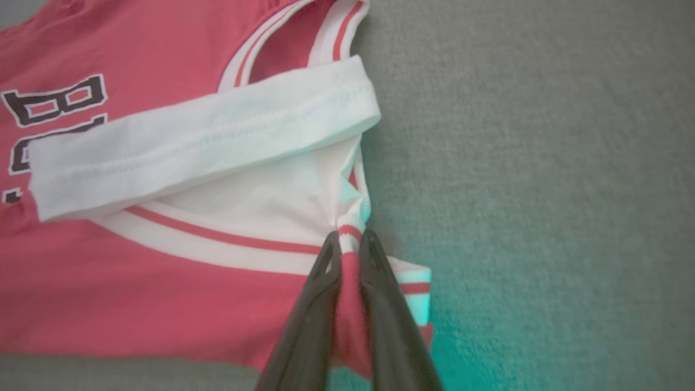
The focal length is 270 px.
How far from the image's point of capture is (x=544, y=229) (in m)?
0.099

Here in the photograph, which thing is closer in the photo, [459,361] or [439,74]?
[459,361]

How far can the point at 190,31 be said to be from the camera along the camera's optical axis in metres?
0.138

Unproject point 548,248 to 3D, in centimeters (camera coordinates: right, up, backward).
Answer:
(7.5, -1.2, -9.8)

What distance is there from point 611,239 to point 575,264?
0.018 m

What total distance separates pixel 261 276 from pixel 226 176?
43 millimetres

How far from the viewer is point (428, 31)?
0.427ft

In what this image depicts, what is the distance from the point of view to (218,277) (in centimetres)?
10.7

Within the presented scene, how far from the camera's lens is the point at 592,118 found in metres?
0.109

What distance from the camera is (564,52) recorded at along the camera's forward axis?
0.121 meters

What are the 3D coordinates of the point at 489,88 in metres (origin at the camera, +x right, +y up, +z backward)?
(0.063, 0.057, -0.117)

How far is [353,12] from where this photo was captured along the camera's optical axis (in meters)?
0.127

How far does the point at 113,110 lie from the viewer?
0.430ft

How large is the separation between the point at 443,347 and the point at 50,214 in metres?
0.167

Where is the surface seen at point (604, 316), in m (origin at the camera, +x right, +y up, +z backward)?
(0.091, -0.035, -0.091)

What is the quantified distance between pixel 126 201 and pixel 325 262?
8.9 cm

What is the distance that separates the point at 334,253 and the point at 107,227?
0.340ft

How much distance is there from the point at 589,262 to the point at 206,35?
20.1cm

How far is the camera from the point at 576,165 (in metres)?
0.104
